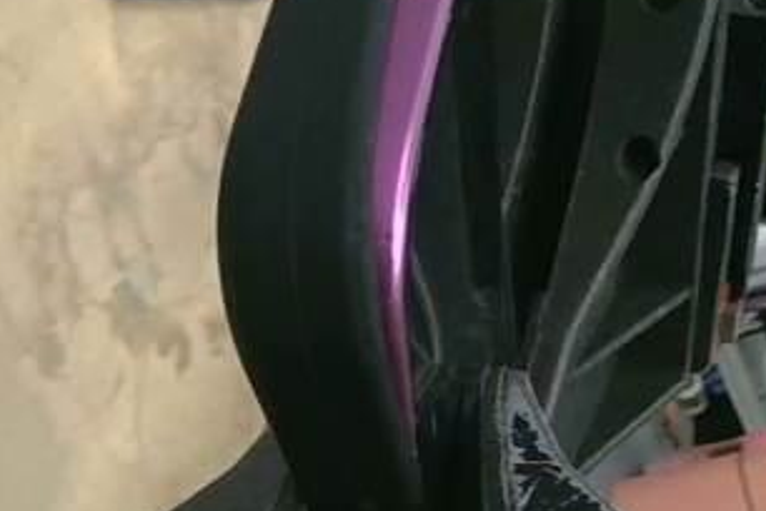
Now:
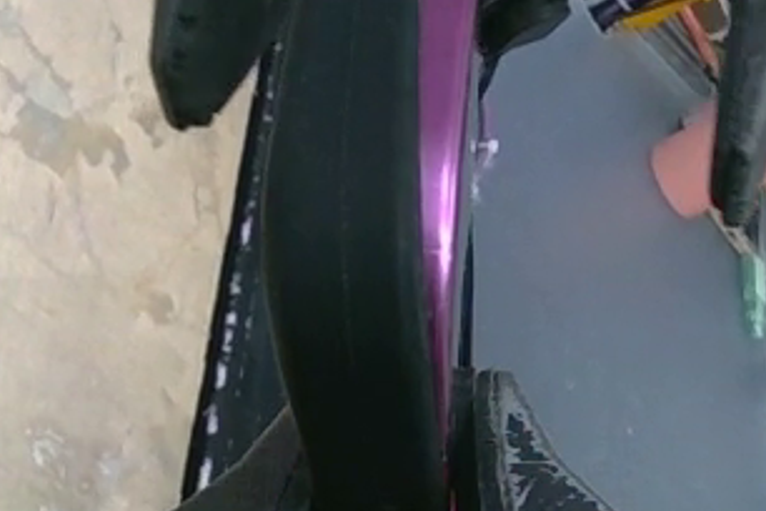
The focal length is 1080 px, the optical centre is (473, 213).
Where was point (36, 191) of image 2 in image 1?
[109, 366]
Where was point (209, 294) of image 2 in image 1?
out of view
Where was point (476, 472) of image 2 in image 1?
on the gripper
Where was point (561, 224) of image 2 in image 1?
out of view
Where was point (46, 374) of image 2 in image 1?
out of view
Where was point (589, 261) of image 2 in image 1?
out of view
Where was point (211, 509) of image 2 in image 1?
on the gripper
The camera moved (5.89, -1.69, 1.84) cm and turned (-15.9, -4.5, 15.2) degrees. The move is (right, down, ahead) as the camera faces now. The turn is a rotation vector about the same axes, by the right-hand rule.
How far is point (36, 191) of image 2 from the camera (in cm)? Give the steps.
Match in image 1: (109, 366)
Lens distortion: small
Corrected for the turn = (109, 366) rotated by (15.9, 4.5, -15.2) degrees = (216, 144)
Shift in x = 216 − 36 = 180 px
Pixels from centre = 216 − 473 = -257 px
Depth = (focal length × move right − pixels from centre × move ahead) ÷ shift = (1080 × 5.89 − (-257) × 1.84) ÷ 180 = (6361.2 − (-472.88)) ÷ 180 = 6834.08 ÷ 180 = 38.0 cm
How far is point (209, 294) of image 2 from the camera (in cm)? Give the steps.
Match in image 1: out of view, so can't triangulate
Depth by eye ≈ 42.4 cm
